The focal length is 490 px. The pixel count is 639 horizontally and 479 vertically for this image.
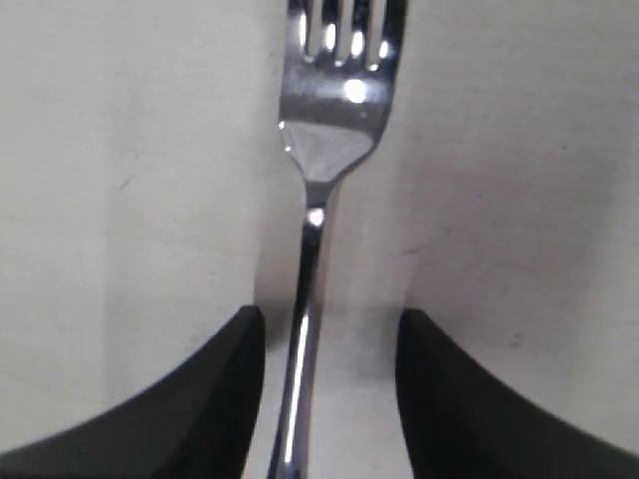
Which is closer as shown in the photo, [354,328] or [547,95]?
[547,95]

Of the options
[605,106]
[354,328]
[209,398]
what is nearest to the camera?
[209,398]

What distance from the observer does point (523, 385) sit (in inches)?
4.69

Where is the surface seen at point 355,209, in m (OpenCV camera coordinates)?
(0.009, -0.003, 0.113)

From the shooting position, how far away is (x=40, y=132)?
12.1cm

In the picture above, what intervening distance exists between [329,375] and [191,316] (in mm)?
39

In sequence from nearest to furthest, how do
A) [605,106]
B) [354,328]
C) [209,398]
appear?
[209,398]
[605,106]
[354,328]

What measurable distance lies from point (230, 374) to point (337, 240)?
0.042 metres

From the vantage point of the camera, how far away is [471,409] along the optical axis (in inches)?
2.96

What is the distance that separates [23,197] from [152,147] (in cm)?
3.9

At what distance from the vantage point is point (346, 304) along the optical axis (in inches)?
4.73

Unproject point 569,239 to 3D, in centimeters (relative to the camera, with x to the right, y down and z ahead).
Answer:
(5.5, 0.4, 10.8)

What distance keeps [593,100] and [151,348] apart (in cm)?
12.1

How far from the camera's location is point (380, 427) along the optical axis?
129 millimetres

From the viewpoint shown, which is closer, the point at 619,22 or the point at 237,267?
the point at 619,22

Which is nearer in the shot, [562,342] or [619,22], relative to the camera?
[619,22]

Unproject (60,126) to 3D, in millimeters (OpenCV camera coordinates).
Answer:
(-62, -23, 120)

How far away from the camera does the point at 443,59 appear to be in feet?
0.332

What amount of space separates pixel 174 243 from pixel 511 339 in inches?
3.34

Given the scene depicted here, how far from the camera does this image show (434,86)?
0.338ft

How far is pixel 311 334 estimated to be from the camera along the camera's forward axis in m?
0.120

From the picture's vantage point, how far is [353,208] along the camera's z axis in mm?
113
